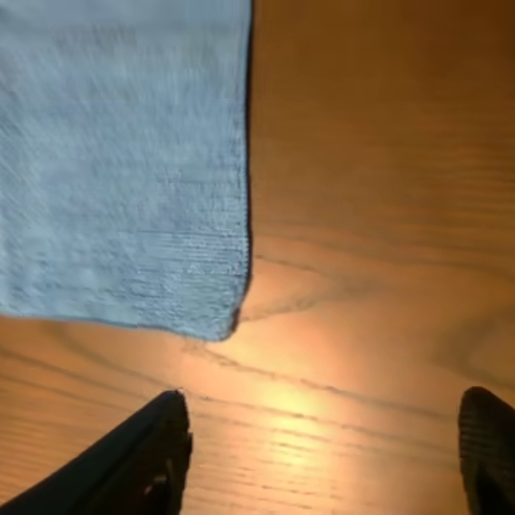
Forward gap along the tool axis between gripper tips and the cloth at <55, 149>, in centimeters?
19.6 cm.

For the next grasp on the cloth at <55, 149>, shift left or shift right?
Left.

